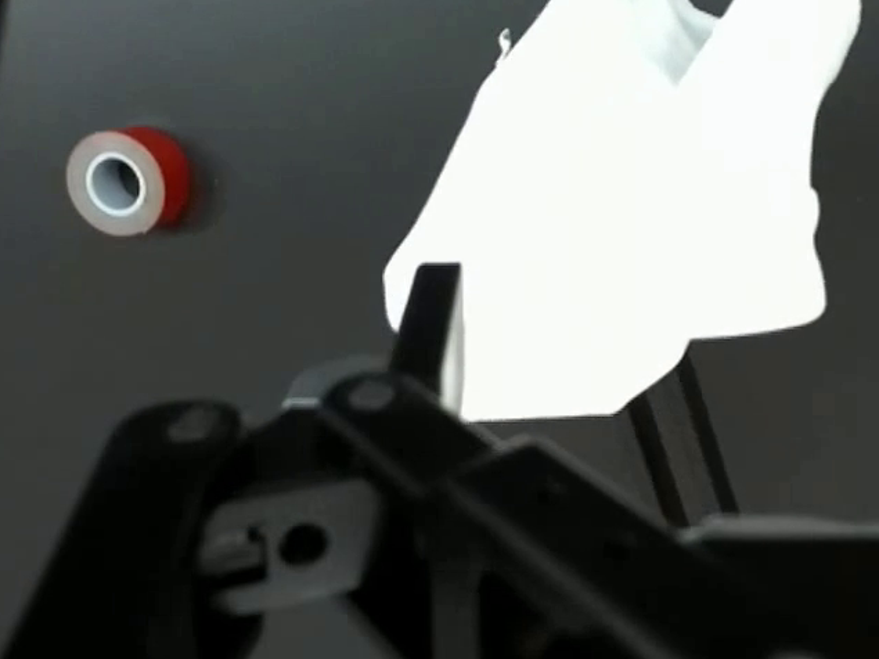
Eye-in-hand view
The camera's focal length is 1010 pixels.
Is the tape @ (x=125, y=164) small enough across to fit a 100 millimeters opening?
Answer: yes
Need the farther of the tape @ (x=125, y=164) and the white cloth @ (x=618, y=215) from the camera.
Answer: tape
